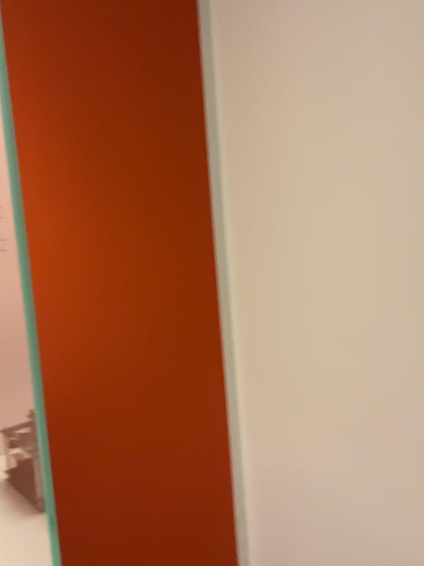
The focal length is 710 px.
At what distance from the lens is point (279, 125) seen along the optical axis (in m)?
1.29

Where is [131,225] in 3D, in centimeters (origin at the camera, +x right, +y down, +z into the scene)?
(-15, -11, 134)

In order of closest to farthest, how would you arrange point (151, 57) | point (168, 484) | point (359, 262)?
1. point (359, 262)
2. point (151, 57)
3. point (168, 484)

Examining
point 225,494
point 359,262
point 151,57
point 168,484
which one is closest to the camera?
point 359,262

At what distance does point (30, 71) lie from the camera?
47.3 inches

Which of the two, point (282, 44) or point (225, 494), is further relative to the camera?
point (225, 494)

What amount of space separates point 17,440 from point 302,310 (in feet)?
1.84

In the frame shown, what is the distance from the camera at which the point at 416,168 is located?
1.08 metres

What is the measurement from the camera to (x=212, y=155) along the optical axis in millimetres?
1435

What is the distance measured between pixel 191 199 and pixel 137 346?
313 millimetres

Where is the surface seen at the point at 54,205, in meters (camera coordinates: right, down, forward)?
(-0.28, -0.13, 1.23)

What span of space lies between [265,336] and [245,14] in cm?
62

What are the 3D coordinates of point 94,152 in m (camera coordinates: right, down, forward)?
(-0.21, -0.24, 1.27)

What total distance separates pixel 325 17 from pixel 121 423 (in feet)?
2.72

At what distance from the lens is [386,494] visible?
4.13 ft

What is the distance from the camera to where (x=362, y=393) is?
4.12 ft

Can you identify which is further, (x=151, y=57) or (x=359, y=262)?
(x=151, y=57)

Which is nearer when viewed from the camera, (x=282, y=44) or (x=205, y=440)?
(x=282, y=44)

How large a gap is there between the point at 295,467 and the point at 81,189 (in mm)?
684

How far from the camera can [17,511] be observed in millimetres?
1057

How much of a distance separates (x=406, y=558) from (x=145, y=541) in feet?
1.67

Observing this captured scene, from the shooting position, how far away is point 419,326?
3.72ft

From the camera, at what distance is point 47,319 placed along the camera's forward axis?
48.8 inches
